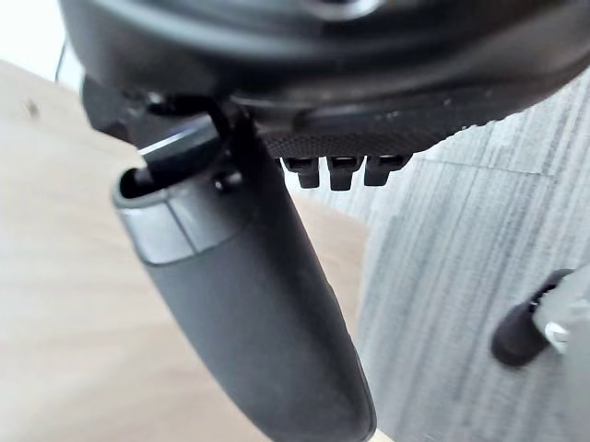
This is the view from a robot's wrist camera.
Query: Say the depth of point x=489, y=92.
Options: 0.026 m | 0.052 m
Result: 0.052 m
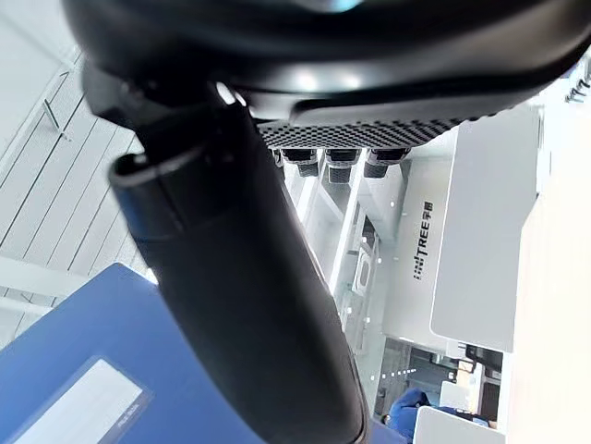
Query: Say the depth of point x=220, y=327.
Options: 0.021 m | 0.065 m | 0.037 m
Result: 0.065 m
